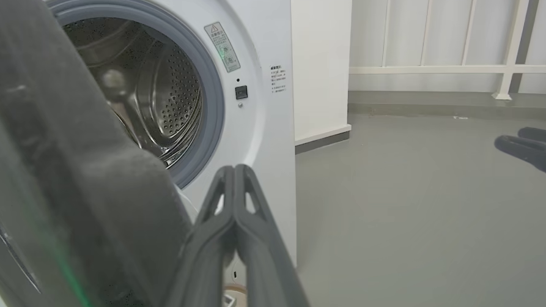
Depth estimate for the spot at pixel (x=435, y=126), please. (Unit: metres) approximately 1.569 metres
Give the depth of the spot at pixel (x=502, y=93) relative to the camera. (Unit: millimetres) approximately 1756 millimetres
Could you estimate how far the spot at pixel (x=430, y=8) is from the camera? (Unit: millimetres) approximately 1689 millimetres
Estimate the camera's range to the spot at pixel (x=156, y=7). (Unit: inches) approximately 16.5 inches
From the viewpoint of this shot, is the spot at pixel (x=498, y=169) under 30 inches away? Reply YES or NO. NO
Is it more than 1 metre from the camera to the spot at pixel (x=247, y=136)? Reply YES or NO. NO
